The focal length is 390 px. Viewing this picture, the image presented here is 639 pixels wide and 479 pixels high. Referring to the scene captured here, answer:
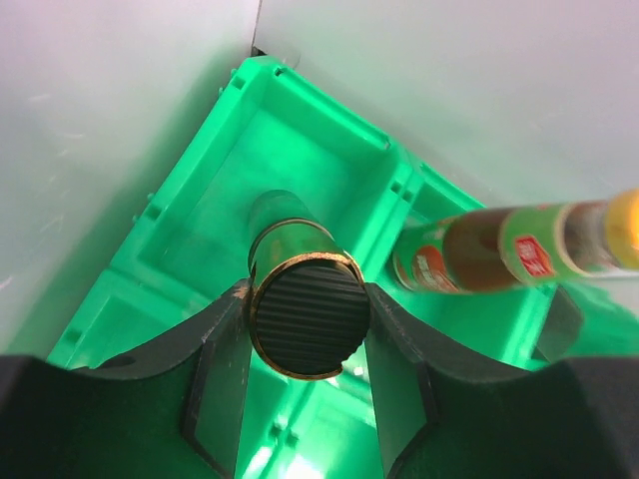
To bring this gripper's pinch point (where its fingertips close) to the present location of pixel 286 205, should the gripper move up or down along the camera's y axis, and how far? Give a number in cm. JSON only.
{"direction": "up", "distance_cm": 4.0}

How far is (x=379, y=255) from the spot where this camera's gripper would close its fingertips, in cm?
9.6

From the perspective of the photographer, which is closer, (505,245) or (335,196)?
(505,245)

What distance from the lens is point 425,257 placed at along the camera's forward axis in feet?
0.848

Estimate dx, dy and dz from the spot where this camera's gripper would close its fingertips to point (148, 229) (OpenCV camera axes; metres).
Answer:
(-0.084, -0.025, 0.054)

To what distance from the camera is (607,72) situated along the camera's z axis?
19.1 centimetres

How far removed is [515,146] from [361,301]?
0.206m

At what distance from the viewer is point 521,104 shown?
0.766ft

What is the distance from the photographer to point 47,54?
10.4 cm

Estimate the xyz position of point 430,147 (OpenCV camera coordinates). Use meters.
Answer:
(0.095, -0.077, 0.313)

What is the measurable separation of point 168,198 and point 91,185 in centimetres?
4.0

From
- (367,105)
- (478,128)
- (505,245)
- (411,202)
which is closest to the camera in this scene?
(505,245)

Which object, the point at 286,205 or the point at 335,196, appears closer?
the point at 286,205

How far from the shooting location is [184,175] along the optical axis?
0.211 m

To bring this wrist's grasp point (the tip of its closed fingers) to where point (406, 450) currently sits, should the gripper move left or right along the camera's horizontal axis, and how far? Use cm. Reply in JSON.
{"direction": "right", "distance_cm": 2.0}

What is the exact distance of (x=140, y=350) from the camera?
8.3 centimetres

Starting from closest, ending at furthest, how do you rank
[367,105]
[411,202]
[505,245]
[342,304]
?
[342,304] → [505,245] → [411,202] → [367,105]

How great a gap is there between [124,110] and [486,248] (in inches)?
7.40

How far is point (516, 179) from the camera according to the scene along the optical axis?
29.7cm

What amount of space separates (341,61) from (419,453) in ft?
0.869

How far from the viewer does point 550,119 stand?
23.3 centimetres

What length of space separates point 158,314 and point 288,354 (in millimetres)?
96

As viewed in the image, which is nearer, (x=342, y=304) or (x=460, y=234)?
(x=342, y=304)

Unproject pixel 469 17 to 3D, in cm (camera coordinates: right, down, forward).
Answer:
(8.2, -11.6, 20.0)

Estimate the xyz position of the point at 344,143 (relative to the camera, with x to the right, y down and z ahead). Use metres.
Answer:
(0.025, -0.075, 0.293)

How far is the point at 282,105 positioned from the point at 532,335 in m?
0.237

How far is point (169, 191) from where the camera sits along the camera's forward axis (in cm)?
20.8
